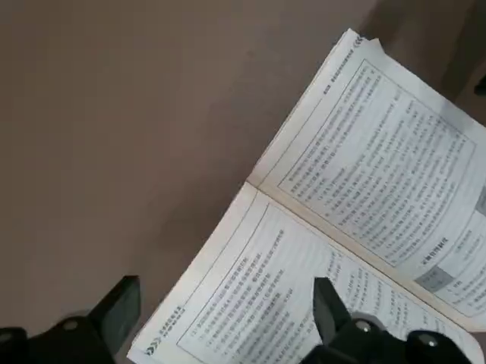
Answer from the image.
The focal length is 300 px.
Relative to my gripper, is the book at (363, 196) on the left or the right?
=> Hmm, right.
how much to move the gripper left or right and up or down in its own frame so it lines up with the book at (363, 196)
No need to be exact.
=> Move the gripper 0.10 metres right and 0.03 metres up.
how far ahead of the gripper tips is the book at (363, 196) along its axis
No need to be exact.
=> 0.08 metres.
